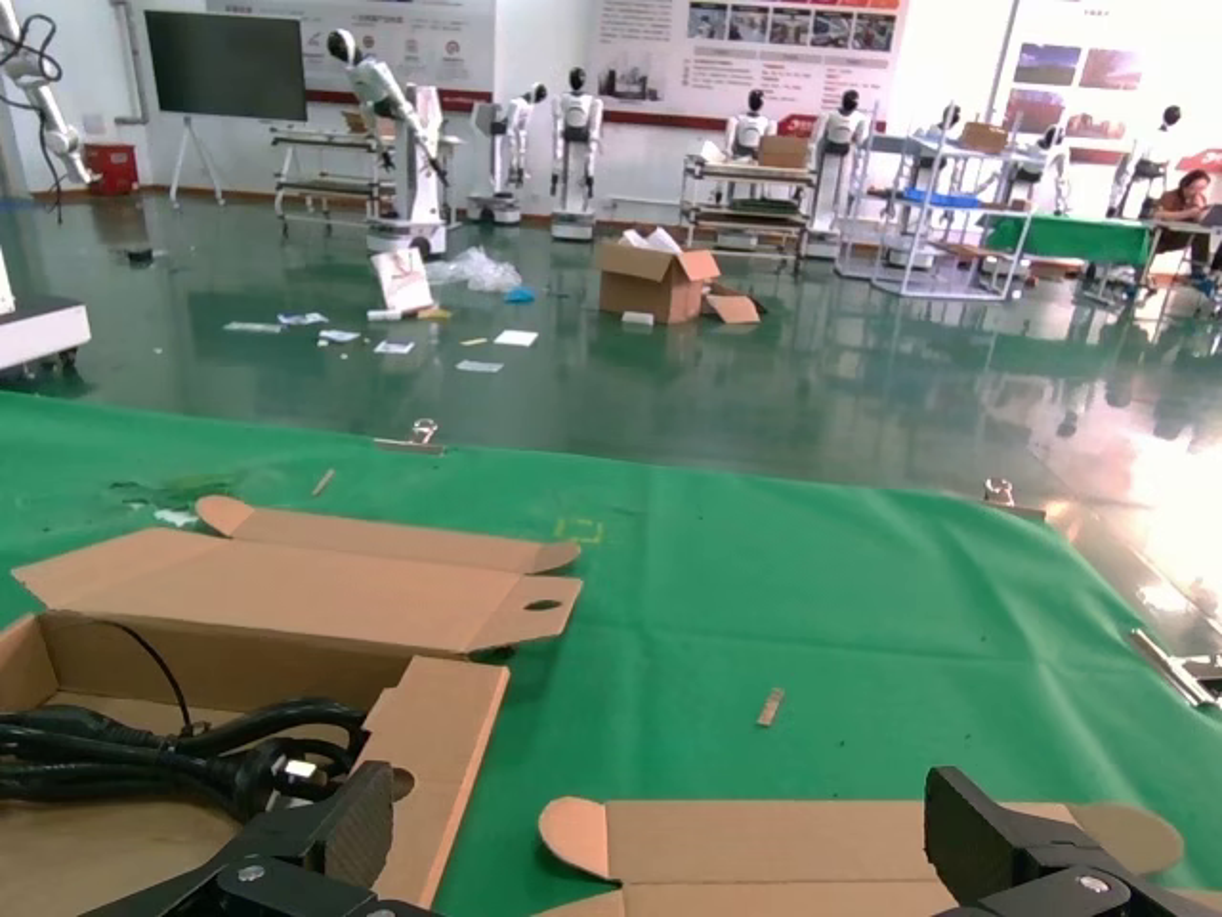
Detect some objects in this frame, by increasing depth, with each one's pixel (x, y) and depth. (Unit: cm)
open cardboard box: [707, 858]; 34.5 cm
black power cable: [50, 753]; 35.0 cm
open cardboard box: [380, 619]; 42.9 cm
metal binder clip: [422, 434]; 79.4 cm
white humanoid robot: [33, 327]; 265.3 cm
open cardboard box: [667, 287]; 405.7 cm
clear plastic bag: [474, 268]; 474.3 cm
white humanoid robot: [1049, 155]; 476.9 cm
white humanoid robot: [1148, 159]; 481.7 cm
white humanoid robot: [417, 220]; 516.7 cm
white humanoid robot: [841, 138]; 530.2 cm
white humanoid robot: [745, 132]; 543.4 cm
wall poster: [655, 60]; 554.1 cm
white humanoid robot: [577, 115]; 558.3 cm
black display screen: [203, 63]; 564.0 cm
white humanoid robot: [506, 127]; 567.2 cm
red box: [115, 165]; 573.6 cm

